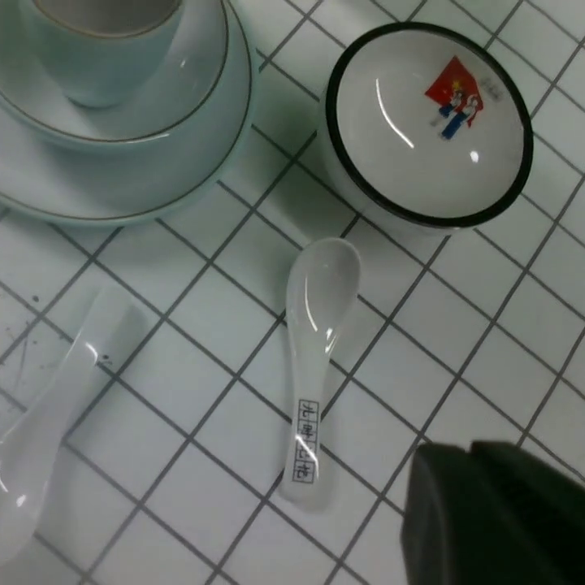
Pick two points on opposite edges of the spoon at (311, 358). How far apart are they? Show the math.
Real size ≈ 13.7 cm
Opposite edges: (290, 499), (330, 238)
Apparent size = √((330 - 290)² + (499 - 238)²) = 264 px
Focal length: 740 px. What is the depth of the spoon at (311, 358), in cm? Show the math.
Depth = focal length × real size / apparent size = 740 × 13.7 / 264 = 38.4 cm
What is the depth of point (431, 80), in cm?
41.9
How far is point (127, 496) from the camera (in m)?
0.36
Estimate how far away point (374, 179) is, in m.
0.41
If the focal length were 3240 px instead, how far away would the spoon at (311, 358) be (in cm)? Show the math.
Depth = focal length × real size / apparent size = 3240 × 13.7 / 264 = 168.1 cm
